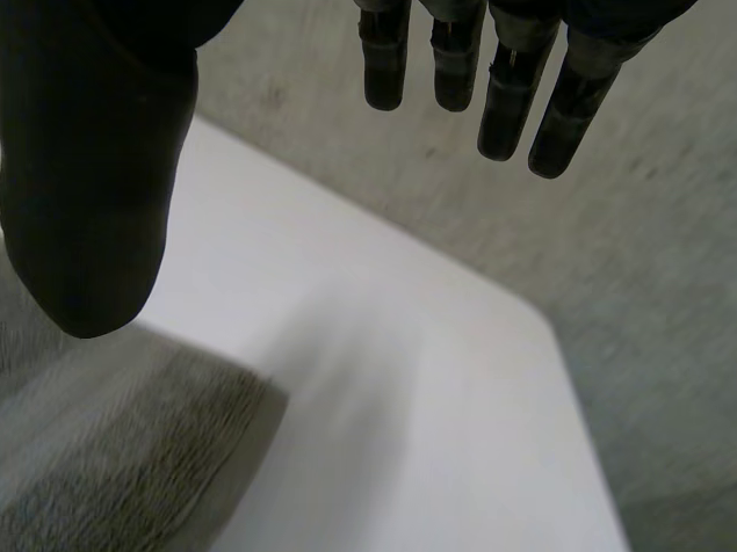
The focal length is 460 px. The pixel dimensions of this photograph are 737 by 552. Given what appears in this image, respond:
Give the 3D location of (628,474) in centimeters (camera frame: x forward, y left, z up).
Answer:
(70.0, -39.8, -30.5)

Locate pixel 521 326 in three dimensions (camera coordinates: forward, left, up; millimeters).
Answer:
(533, -178, -59)

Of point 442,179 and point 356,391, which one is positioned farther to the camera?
point 442,179

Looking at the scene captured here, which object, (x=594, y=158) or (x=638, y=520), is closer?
(x=594, y=158)

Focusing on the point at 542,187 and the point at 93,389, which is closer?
the point at 93,389

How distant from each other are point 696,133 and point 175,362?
56.1cm

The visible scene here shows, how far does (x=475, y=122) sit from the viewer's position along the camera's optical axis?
1.741 feet

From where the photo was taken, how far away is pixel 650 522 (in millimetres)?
730

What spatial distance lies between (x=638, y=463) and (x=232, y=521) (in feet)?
2.300

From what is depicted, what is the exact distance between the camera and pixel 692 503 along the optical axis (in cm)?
69.9

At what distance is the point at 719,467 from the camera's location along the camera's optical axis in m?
0.664

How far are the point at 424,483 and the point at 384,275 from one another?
0.771 ft

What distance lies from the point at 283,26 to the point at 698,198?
0.517 meters

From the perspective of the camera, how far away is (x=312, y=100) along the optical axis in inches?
21.76

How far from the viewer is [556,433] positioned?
0.383 meters

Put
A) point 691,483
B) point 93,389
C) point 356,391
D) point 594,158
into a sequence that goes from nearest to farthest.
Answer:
point 93,389, point 356,391, point 594,158, point 691,483

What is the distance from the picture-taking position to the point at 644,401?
0.641m

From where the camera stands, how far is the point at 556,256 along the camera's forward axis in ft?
1.898

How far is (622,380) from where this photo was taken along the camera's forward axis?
633 millimetres

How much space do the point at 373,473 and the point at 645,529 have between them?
0.729 m

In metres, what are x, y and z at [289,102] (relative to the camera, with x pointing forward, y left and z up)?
(0.559, 0.097, 0.214)

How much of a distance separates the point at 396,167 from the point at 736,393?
54.4 centimetres

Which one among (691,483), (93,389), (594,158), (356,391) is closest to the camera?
(93,389)
